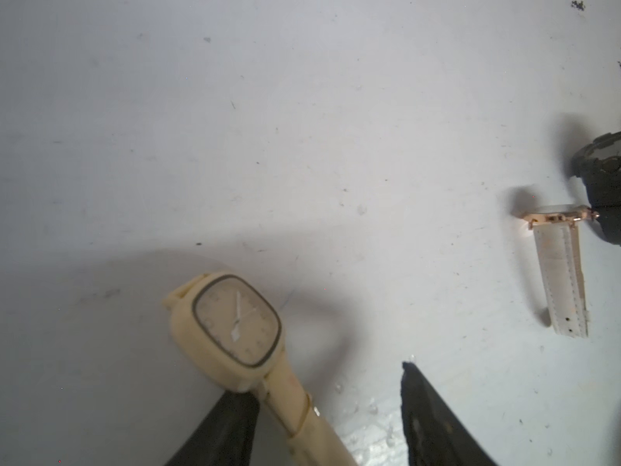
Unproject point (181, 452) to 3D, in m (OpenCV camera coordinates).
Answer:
(-0.029, 0.047, 0.063)

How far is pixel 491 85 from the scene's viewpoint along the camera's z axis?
172 mm

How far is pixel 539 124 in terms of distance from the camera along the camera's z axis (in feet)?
0.60

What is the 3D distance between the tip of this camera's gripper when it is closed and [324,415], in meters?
0.02

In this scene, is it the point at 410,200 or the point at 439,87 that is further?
the point at 439,87

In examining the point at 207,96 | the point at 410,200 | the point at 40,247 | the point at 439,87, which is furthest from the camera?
the point at 439,87

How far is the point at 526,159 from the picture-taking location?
170 millimetres

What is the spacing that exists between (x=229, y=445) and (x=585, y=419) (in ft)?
0.65

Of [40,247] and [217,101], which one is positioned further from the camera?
[217,101]

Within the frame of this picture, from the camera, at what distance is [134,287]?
9.3cm

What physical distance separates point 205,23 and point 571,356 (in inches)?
10.19

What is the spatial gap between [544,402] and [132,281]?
20.6 cm

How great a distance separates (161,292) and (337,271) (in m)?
0.07

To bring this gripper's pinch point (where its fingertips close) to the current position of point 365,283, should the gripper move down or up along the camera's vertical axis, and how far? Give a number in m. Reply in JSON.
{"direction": "up", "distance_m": 0.027}

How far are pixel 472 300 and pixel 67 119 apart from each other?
0.615ft

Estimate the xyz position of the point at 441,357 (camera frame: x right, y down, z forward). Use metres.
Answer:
(0.063, 0.056, 0.122)

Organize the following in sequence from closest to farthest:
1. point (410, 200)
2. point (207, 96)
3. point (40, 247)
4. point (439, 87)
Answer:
point (40, 247), point (207, 96), point (410, 200), point (439, 87)

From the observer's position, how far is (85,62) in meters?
0.10

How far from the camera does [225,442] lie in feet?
0.23

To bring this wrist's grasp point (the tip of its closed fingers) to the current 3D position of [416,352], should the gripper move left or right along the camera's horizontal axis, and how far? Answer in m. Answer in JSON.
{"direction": "right", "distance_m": 0.043}

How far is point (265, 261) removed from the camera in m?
0.11

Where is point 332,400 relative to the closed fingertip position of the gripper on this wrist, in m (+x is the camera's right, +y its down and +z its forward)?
(0.003, 0.015, 0.011)

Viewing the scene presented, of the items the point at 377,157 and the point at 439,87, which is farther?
the point at 439,87

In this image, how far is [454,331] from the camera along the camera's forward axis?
0.415 feet

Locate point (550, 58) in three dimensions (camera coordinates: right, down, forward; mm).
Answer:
(204, -139, 205)

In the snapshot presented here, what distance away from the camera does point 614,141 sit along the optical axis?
0.17 metres

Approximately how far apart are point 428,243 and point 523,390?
0.298ft
